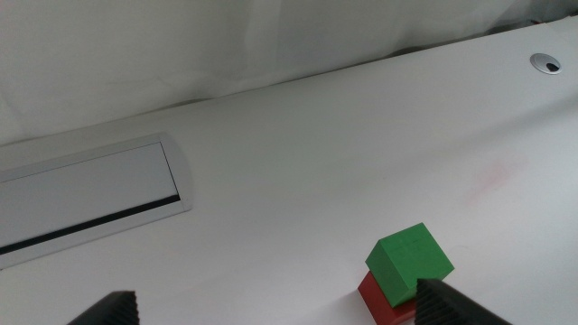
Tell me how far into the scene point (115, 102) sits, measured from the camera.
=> 48.8cm.
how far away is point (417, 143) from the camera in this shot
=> It's 52.4cm away.
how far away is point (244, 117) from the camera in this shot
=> 54.0cm from the camera.
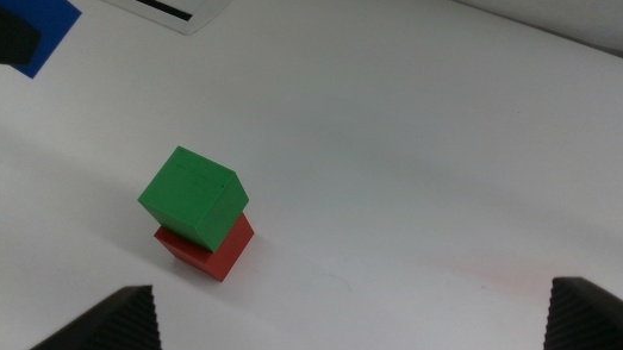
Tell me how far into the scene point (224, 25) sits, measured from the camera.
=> 59.0cm.
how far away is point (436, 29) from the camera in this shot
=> It's 57.1cm away.
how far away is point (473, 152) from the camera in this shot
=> 49.7cm from the camera.
